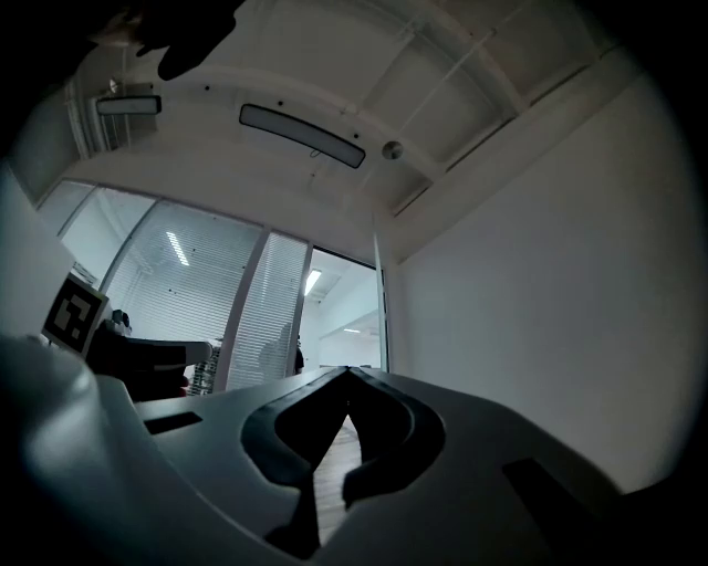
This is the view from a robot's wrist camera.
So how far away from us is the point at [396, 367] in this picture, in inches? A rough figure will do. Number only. 58
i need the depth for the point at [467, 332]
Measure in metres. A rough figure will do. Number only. 1.16
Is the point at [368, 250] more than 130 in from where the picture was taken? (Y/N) N
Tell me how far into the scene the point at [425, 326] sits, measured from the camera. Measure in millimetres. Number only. 1540
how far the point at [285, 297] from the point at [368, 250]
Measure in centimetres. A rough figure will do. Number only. 115
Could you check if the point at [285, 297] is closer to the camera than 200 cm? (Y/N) Y
